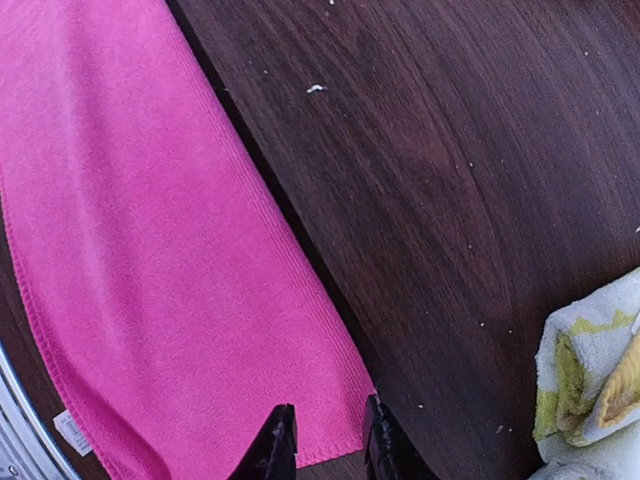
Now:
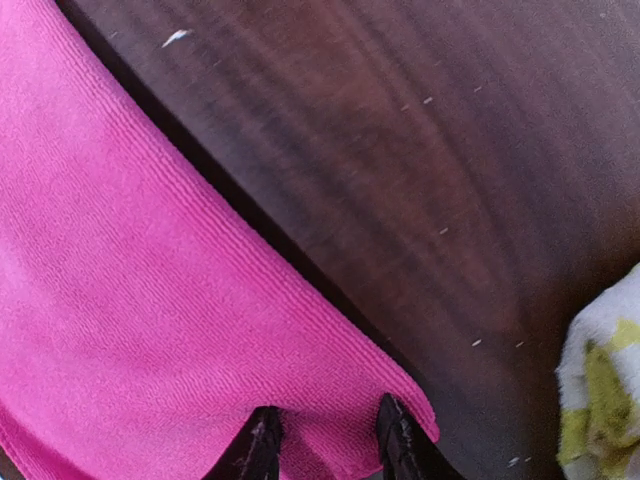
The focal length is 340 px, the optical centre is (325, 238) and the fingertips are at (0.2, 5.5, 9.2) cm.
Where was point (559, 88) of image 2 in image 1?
[555, 164]
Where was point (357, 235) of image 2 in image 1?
[418, 241]
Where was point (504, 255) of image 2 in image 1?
[505, 268]
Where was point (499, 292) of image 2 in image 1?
[500, 292]
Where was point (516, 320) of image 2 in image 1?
[509, 314]
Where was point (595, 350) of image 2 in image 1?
[563, 340]
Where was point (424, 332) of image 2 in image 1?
[451, 310]
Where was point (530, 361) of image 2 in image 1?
[517, 345]
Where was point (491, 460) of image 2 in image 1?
[485, 425]
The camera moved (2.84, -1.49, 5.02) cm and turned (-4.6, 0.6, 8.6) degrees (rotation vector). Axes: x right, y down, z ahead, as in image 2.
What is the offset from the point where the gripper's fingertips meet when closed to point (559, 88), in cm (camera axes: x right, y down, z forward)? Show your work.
In image 1: (555, 164)
Lens distortion: too large to triangulate
Depth ≈ 8.4 cm
Right of the camera ≈ 7.6 cm
Down from the camera ≈ -4.8 cm
From the fingertips = (right, down, depth) - fingertips = (7.6, -4.8, 8.4) - (0.2, 5.5, 9.2) = (7.4, -10.3, -0.8) cm
Would closing now pinch that exact spot? no
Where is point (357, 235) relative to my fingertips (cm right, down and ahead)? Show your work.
In image 1: (418, 241)
Lens distortion: too large to triangulate
Depth ≈ 8.9 cm
Right of the camera = (x - centre x) × depth / focal length = (357 - 325) × 8.9 / 340 = 0.8 cm
Down from the camera = (y - centre y) × depth / focal length = (235 - 238) × 8.9 / 340 = -0.1 cm
From the fingertips = (right, down, depth) - fingertips = (0.8, -0.1, 8.9) - (0.2, 5.5, 9.2) = (0.6, -5.6, -0.3) cm
Would closing now pinch that exact spot? no
